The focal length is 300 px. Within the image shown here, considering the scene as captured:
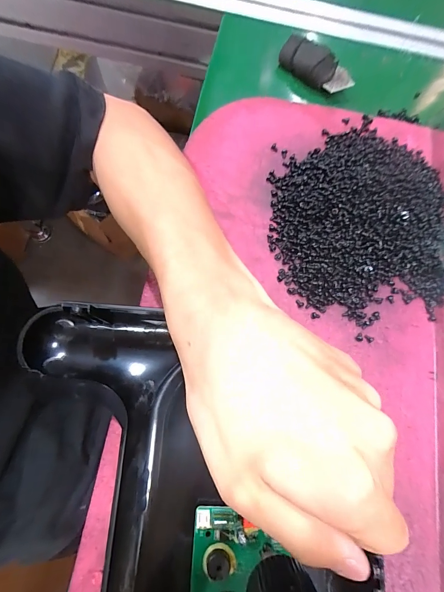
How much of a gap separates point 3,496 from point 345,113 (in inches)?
19.55

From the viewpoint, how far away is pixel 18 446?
1.031 ft

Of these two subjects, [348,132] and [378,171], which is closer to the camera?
[378,171]

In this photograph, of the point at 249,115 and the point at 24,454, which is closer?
the point at 249,115

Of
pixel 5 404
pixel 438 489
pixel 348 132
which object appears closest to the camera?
pixel 438 489

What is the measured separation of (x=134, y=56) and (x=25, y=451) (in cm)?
47.0

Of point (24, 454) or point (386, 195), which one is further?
point (24, 454)

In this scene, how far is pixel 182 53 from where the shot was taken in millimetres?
365

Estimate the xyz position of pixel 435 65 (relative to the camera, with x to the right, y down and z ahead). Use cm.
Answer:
(20.5, -22.1, 28.9)

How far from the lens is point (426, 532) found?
19.2 cm

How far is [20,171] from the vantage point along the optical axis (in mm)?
209

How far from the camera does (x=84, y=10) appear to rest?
34.3cm

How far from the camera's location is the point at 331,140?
25.7 centimetres

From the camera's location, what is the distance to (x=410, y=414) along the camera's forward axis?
211mm

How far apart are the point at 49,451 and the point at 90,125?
32.2cm

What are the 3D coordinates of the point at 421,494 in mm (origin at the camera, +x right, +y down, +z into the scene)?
(135, 134, 198)

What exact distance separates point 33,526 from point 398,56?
24.24 inches

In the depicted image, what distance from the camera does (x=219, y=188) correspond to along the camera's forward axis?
0.245 metres

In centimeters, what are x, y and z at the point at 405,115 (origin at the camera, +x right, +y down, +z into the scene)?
(16.9, -16.6, 27.8)

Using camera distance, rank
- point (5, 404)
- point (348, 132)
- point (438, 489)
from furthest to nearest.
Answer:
point (5, 404), point (348, 132), point (438, 489)

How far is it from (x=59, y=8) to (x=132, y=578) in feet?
1.751

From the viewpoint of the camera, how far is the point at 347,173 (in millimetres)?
236

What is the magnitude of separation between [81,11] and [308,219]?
357 millimetres
